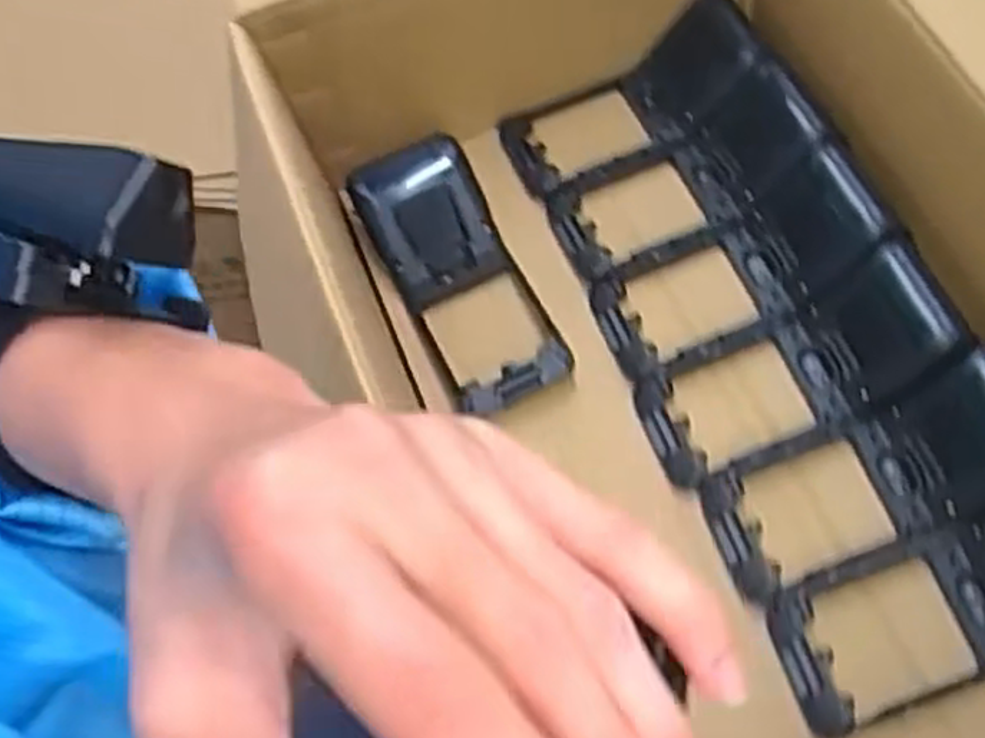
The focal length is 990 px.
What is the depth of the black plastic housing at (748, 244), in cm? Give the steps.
Endpoints: (611, 351), (873, 198)
Physical size: about 17.9 cm
Apparent size = sqrt((873 - 611)^2 + (351 - 198)^2) = 303 px
Distance from the camera = focal length * physical size / apparent size = 990 * 17.9 / 303 = 58.5 cm
